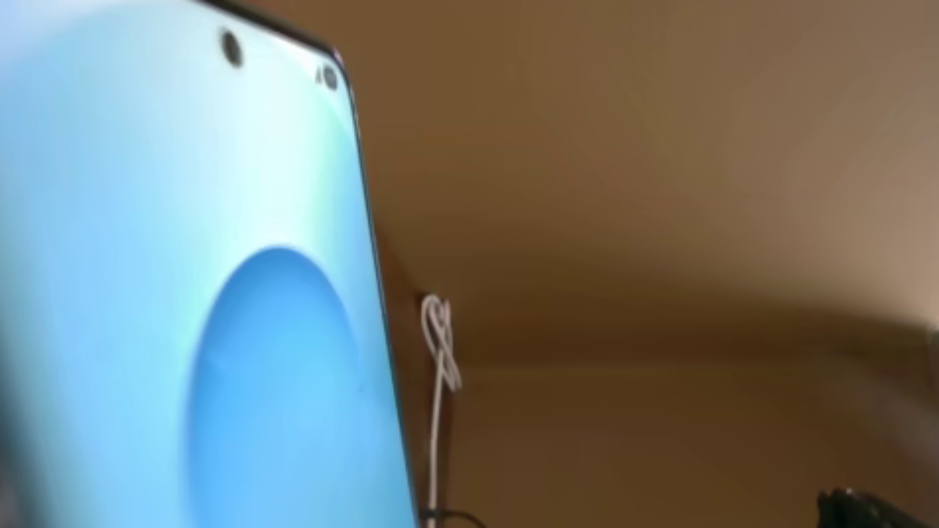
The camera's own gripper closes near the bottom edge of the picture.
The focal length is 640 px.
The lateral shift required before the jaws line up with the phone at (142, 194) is 3.0 cm to the left.
